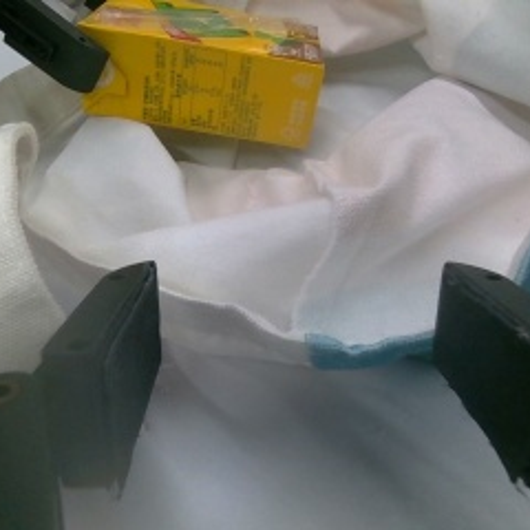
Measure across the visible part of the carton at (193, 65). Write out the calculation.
Real span ~ 9.3 cm
Endpoints: (106, 51), (320, 87)
Span in the image = sqrt((320 - 106)**2 + (87 - 51)**2) = 217 px
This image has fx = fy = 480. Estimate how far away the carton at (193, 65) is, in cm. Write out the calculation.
Depth = focal length * real span / span in the image = 480 * 9.3 / 217 = 20.6 cm
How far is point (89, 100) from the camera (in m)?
0.215
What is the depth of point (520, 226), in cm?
16.6
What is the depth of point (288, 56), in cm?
20.5
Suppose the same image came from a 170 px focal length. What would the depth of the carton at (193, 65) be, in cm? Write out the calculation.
Depth = focal length * real span / span in the image = 170 * 9.3 / 217 = 7.3 cm
